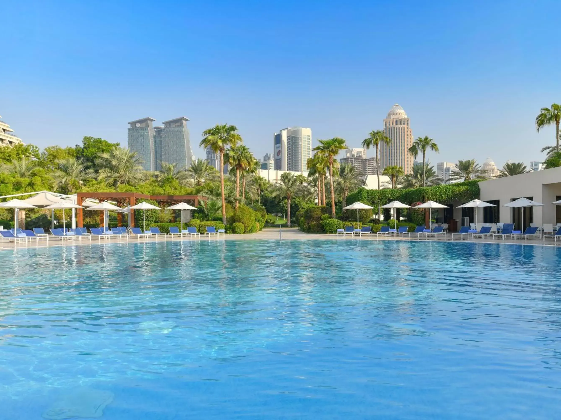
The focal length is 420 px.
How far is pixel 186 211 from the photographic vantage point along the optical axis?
115 feet

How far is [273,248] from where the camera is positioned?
832 inches

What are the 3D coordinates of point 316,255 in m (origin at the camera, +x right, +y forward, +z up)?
(1.55, 17.98, -1.96)

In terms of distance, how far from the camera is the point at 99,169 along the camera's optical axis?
51268 mm

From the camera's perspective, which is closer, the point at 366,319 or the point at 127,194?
the point at 366,319

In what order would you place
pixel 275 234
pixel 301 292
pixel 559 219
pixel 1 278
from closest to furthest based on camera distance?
pixel 301 292 → pixel 1 278 → pixel 559 219 → pixel 275 234

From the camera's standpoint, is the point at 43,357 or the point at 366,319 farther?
the point at 366,319

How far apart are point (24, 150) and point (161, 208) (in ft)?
124

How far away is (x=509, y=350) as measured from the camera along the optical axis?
5.71 metres

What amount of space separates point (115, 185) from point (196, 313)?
44.0m

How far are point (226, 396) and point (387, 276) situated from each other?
28.1ft

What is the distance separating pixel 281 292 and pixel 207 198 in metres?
28.5

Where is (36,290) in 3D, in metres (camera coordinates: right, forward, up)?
(-5.89, 10.12, -1.95)

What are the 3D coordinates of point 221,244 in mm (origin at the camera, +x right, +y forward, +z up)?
(-3323, 23737, -1961)

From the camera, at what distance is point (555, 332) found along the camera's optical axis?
6.49 metres

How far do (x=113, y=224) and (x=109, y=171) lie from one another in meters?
14.6

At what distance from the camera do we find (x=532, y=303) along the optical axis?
8418 millimetres

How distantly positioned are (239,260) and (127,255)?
5.37 m

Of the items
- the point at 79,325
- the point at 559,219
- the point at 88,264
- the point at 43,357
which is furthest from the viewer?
the point at 559,219

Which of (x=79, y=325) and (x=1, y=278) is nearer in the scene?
(x=79, y=325)

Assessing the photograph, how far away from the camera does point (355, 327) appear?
6.98 meters

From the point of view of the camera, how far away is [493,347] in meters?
5.85

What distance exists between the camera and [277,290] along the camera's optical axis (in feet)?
33.1
